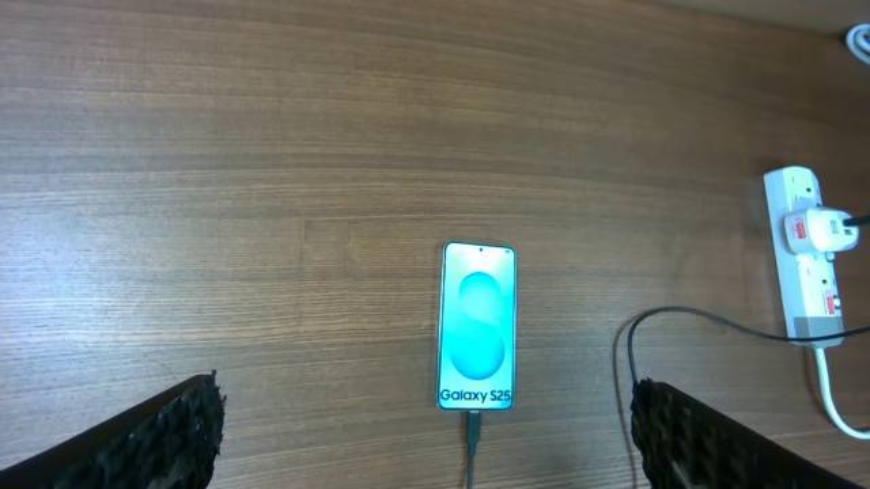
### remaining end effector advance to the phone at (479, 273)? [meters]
Roughly 0.280 meters.

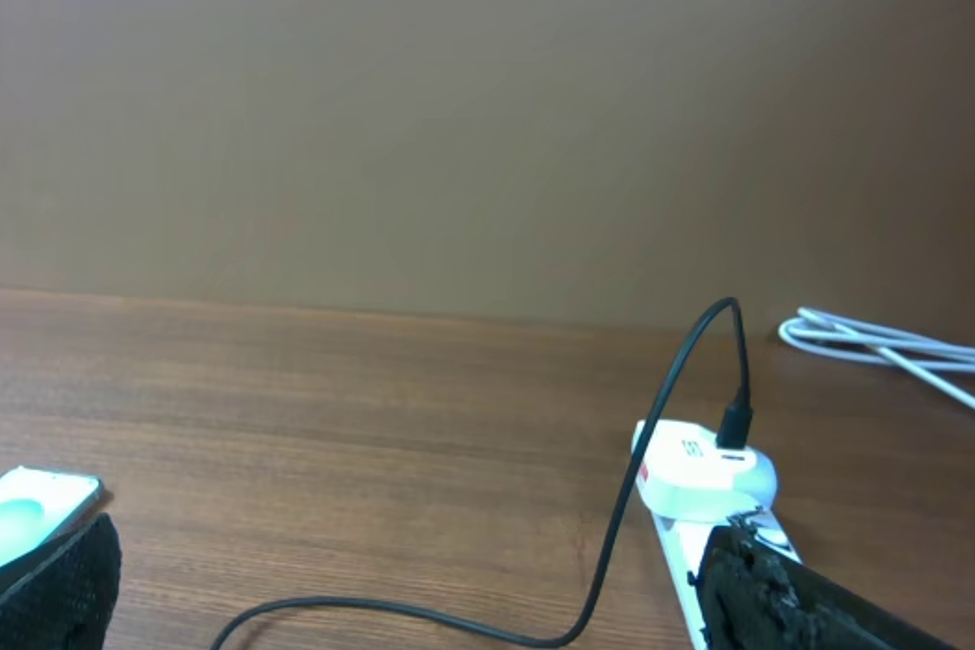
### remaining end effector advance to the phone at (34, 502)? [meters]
Roughly 0.210 meters.

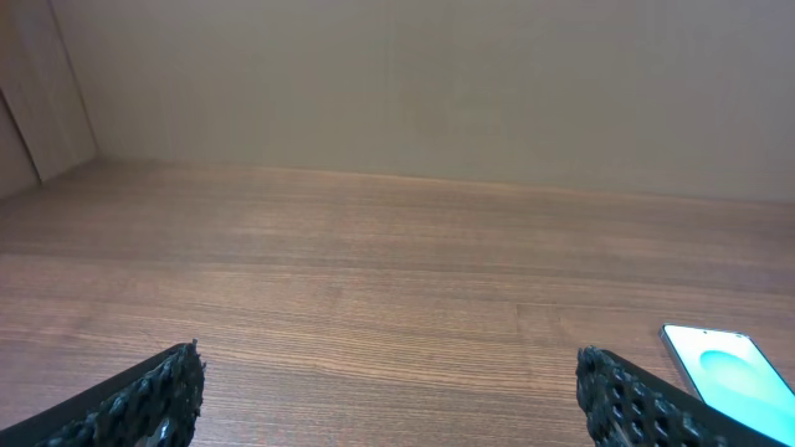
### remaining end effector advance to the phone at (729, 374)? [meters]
Roughly 0.154 meters.

